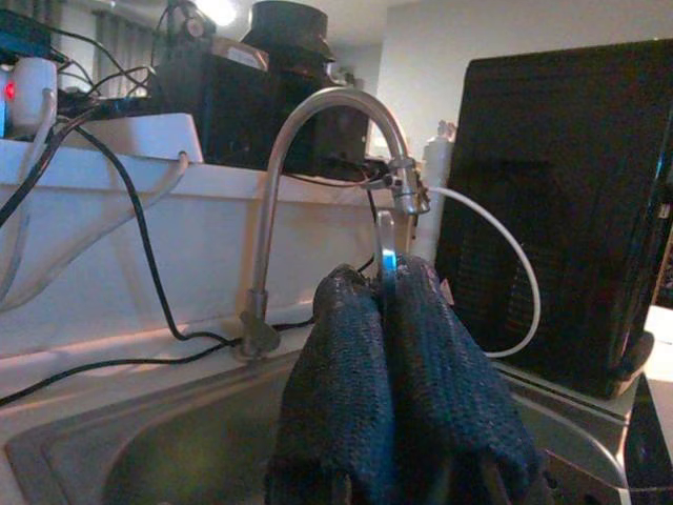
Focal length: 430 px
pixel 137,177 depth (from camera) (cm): 41.3
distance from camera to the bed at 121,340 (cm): bed not found
